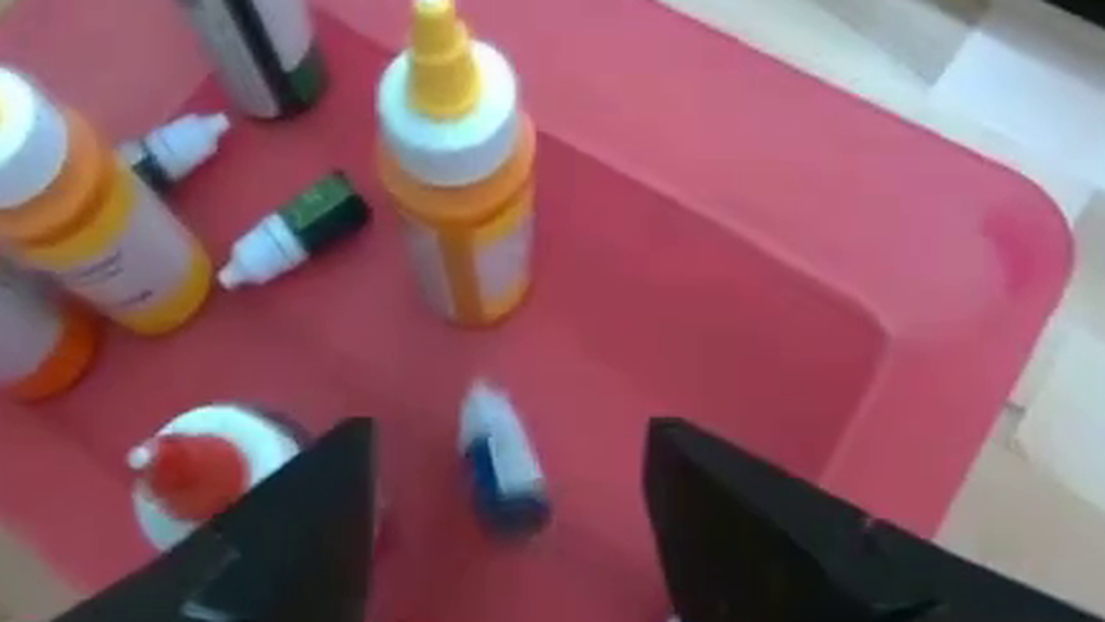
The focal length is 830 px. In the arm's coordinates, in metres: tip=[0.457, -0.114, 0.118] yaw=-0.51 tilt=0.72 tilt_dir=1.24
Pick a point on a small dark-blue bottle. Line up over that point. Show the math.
Small dark-blue bottle: at (501, 466)
Going straight down, the gripper lands at: (563, 544)
Gap right in the image ≈ -0.014 m
Gap up in the image ≈ 0.019 m
Image right, in the arm's axes = (cos(yaw), sin(yaw)) = (cos(-0.51), sin(-0.51)) = (0.873, -0.488)
Image up, in the arm's axes = (-sin(yaw), cos(yaw)) = (0.488, 0.873)
Move = gap right × image right + gap up × image up = -0.014 × (0.873, -0.488) + 0.019 × (0.488, 0.873) = (-0.003, 0.023) m
New position = tip + move = (0.457, -0.114) + (-0.003, 0.023) = (0.454, -0.091) m
Distance to move = √((-0.003)² + 0.023²) = 0.023 m
Lined up before moving (within 0.02 m)? 0.023 ≥ 0.02, so no
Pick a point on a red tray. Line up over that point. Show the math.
Red tray: at (962, 251)
Going straight down, the gripper lands at: (563, 544)
Gap right in the image ≈ 0.104 m
Gap up in the image ≈ 0.068 m
Image right, in the arm's axes = (cos(yaw), sin(yaw)) = (cos(-0.51), sin(-0.51)) = (0.873, -0.488)
Image up, in the arm's axes = (-sin(yaw), cos(yaw)) = (0.488, 0.873)
Move = gap right × image right + gap up × image up = 0.104 × (0.873, -0.488) + 0.068 × (0.488, 0.873) = (0.124, 0.009) m
New position = tip + move = (0.457, -0.114) + (0.124, 0.009) = (0.581, -0.105) m
Distance to move = √(0.124² + 0.009²) = 0.124 m
Lined up before moving (within 0.02 m)? 0.124 ≥ 0.02, so no
